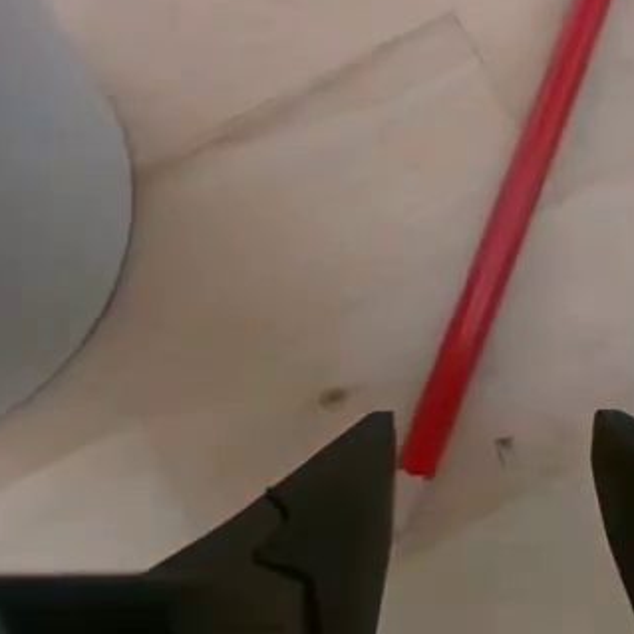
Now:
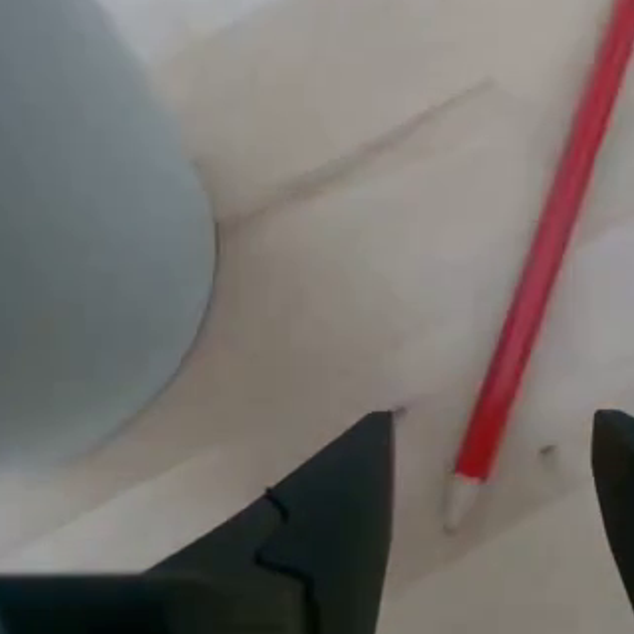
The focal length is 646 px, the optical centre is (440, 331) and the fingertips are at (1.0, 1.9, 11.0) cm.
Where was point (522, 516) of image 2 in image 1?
[479, 515]
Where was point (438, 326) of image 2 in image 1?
[386, 297]
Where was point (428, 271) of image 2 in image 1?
[377, 232]
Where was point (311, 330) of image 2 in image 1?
[241, 299]
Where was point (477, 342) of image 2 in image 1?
[430, 317]
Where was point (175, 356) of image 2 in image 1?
[83, 323]
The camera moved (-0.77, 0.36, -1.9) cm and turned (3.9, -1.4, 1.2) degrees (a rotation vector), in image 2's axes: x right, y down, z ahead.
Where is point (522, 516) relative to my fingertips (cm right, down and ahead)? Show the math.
Same point in image 1: (479, 515)
Lens distortion: small
With the camera's turn undone = (479, 515) rotated by (-3.9, 1.4, -1.2) degrees = (500, 563)
Shift in y = 563 - 516 = 47 px
Pixels from centre = 563 - 331 = 232 px
Depth = (focal length · move down - pixels from centre · move ahead) / shift = (646 · 0.36 - 232 · (-1.9)) / 47 = (232.56 - (-440.8)) / 47 = 673.36 / 47 = 14.3 cm
Right of the camera = (x - centre x) · depth / focal length = (522 - 440) · 14.3 / 646 = 1.8 cm
Down from the camera = (y - centre y) · depth / focal length = (516 - 331) · 14.3 / 646 = 4.1 cm
Offset = (right, down, depth) - fingertips = (1.8, 4.1, 14.3) - (1.0, 1.9, 11.0) = (0.8, 2.2, 3.3) cm
Between the fingers? no
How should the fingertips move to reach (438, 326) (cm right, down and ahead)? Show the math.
Same point in image 1: (386, 297)
Lens distortion: small
With the camera's turn undone = (386, 297) rotated by (-3.9, 1.4, -1.2) degrees = (402, 342)
Shift in x = 402 - 438 = -36 px
Pixels from centre = 402 - 440 = -38 px
Depth = (focal length · move right - pixels from centre · move ahead) / shift = (646 · (-0.77) - (-38) · (-1.9)) / (-36) = (-497.42 - 72.2) / (-36) = -569.62 / (-36) = 15.8 cm
Right of the camera = (x - centre x) · depth / focal length = (438 - 440) · 15.8 / 646 = 0.0 cm
Down from the camera = (y - centre y) · depth / focal length = (326 - 331) · 15.8 / 646 = -0.1 cm
Offset = (right, down, depth) - fingertips = (0.0, -0.1, 15.8) - (1.0, 1.9, 11.0) = (-1.0, -2.0, 4.8) cm
Between the fingers? no
